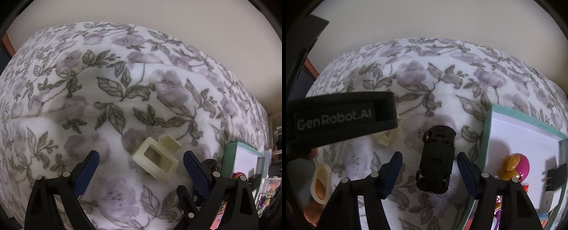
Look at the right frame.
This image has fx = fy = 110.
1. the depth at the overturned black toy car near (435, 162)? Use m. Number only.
0.105
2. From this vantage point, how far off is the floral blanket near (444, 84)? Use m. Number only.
0.170
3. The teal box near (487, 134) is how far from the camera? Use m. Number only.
0.110
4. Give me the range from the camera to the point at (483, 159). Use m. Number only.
0.097
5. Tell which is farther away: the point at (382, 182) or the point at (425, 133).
point at (425, 133)
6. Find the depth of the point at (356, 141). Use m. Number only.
0.149
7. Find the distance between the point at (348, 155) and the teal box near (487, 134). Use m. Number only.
0.207
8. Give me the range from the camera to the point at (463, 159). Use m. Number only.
0.099
